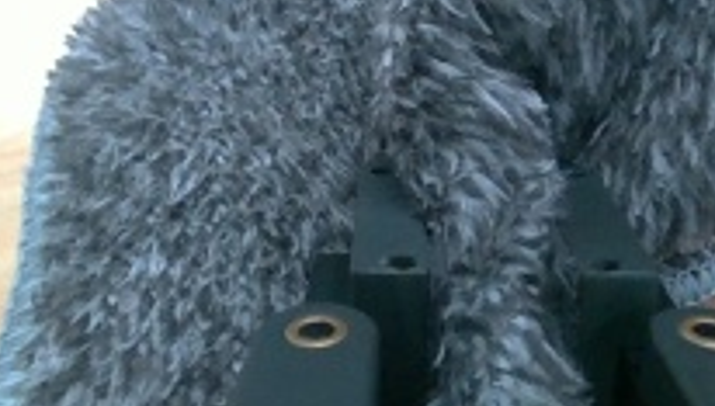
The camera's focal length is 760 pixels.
distance camera the fuzzy grey knitted garment seen at <435, 112>
Measure in cm.
9.9 cm.
Which one is deeper in the image, pixel <557, 50> or pixel <36, 8>?
Pixel <36, 8>.
Check which of pixel <248, 123> and pixel <588, 244> is farther from the camera.
Pixel <248, 123>.
Is it more than 4.9 cm from the camera to pixel <473, 314>?
Yes.
What distance is there between the fuzzy grey knitted garment seen at <435, 112> and pixel <161, 46> (cm)?
6.7 cm.
What's the camera's distance to pixel <161, 46> (cm)?
14.5 cm.
What's the camera's distance to pixel <144, 393> (cm)?
10.4 cm.
Say how far pixel <144, 393> is from pixel <557, 50>. Measure in cm.
7.3 cm.
